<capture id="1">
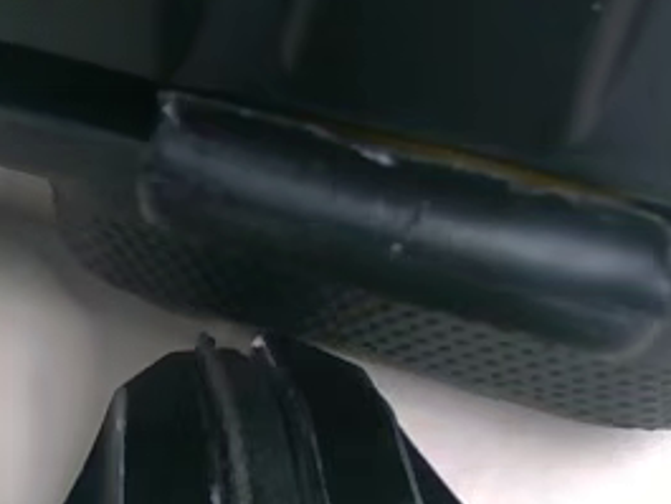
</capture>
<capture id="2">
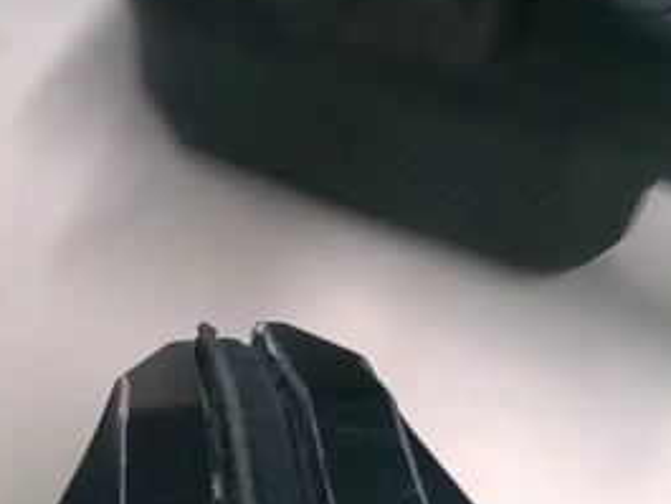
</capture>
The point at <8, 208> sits 0.137 m from the camera.
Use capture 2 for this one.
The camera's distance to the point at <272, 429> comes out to 0.070 m.
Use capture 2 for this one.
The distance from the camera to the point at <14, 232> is 0.134 m.
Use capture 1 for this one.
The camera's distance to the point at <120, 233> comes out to 0.088 m.
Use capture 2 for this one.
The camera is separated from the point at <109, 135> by 0.150 m.
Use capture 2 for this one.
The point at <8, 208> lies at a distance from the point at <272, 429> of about 0.081 m.
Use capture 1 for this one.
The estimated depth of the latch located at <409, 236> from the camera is 0.068 m.
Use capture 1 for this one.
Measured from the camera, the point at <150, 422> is 0.068 m away.
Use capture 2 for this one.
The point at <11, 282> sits 0.127 m from the camera.
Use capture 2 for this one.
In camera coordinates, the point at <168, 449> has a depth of 0.069 m.
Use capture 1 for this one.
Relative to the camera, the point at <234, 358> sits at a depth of 0.071 m.
